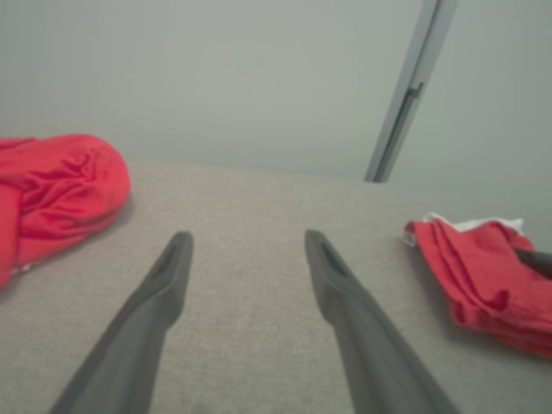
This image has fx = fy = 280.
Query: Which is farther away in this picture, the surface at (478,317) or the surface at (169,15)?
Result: surface at (169,15)
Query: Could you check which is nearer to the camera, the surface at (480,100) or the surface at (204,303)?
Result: surface at (204,303)
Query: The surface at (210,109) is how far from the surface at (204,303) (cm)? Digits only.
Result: 56
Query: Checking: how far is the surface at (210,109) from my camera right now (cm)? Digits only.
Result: 67
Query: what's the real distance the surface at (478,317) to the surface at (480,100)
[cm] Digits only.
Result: 70
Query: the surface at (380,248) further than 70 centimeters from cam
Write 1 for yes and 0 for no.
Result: 0
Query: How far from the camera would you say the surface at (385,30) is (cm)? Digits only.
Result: 63
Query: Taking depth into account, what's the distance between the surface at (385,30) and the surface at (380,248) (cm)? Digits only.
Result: 54
